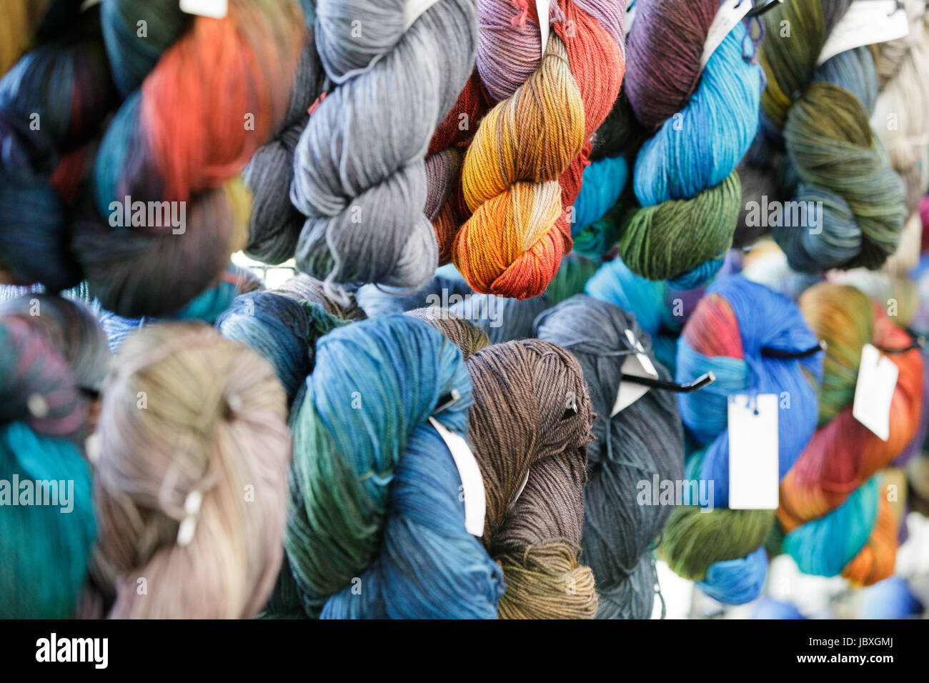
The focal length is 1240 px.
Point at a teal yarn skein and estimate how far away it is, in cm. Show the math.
Pixel: (384, 481)
Opposite edges: (374, 320), (393, 615)
Size in pixels = √((393 − 374)² + (615 − 320)²) = 296 px
Actual size ≈ 15.9 cm
Depth = focal length × actual size / size in pixels = 1240 × 15.9 / 296 = 66.6 cm
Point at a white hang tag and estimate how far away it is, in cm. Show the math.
Pixel: (467, 479)
Opposite edges: (434, 417), (483, 534)
Size in pixels = √((483 − 434)² + (534 − 417)²) = 127 px
Actual size ≈ 7.0 cm
Depth = focal length × actual size / size in pixels = 1240 × 7.0 / 127 = 68.3 cm
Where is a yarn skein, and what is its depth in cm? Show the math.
Pixel: (749, 370)
Opposite edges: (712, 596), (757, 283)
Size in pixels = √((757 − 712)² + (596 − 283)²) = 316 px
Actual size ≈ 23.0 cm
Depth = focal length × actual size / size in pixels = 1240 × 23.0 / 316 = 90.3 cm
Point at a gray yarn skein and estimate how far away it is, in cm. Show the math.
Pixel: (619, 454)
Opposite edges: (602, 303), (638, 615)
Size in pixels = √((638 − 602)² + (615 − 303)²) = 314 px
Actual size ≈ 21.7 cm
Depth = focal length × actual size / size in pixels = 1240 × 21.7 / 314 = 85.7 cm
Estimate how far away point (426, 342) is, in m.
0.683
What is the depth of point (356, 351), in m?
0.666
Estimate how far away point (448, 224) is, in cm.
77.9
